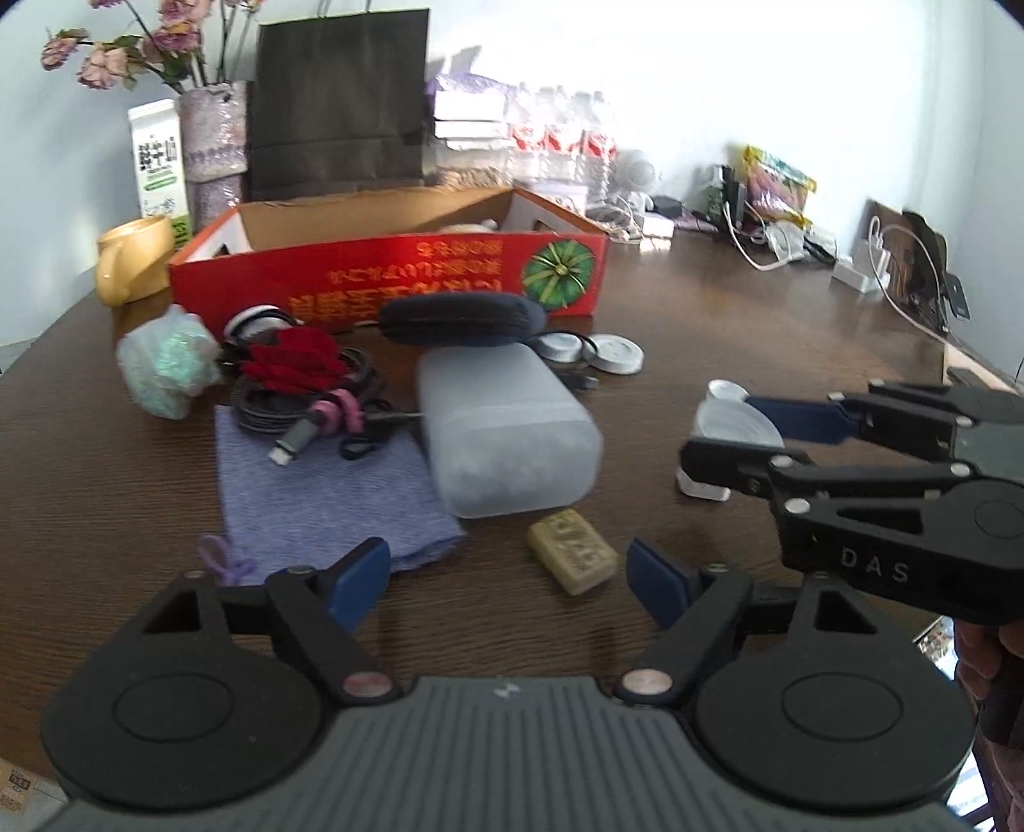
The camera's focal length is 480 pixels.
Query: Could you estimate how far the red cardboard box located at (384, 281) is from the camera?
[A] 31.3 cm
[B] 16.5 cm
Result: A
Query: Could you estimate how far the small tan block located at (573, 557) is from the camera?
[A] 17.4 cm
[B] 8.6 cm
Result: A
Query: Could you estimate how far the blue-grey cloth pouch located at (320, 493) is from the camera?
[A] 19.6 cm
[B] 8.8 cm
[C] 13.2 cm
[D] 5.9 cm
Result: A
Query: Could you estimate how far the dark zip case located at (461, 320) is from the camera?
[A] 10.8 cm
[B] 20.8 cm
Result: B
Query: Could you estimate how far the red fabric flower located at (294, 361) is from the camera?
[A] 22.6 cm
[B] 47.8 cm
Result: A
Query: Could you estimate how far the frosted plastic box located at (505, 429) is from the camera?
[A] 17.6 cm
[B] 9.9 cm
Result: A
